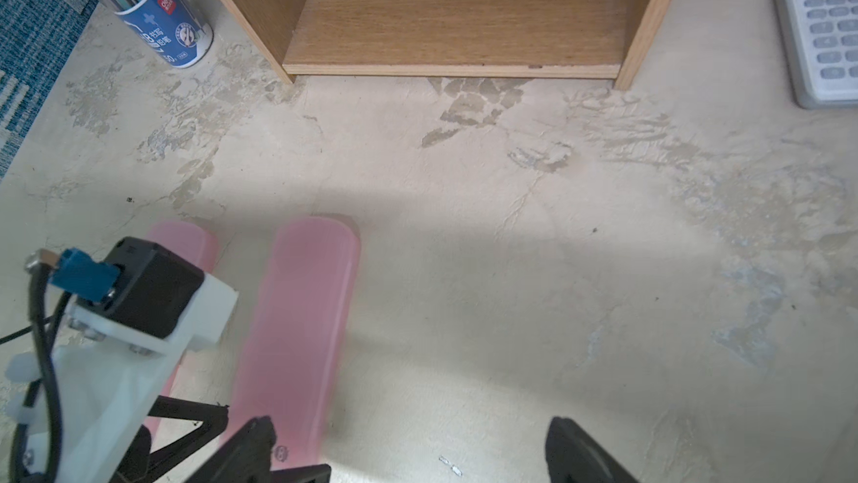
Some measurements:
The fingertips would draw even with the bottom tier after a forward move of 11 inches.
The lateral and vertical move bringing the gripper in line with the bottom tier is 1 inch right and 5 inches up.
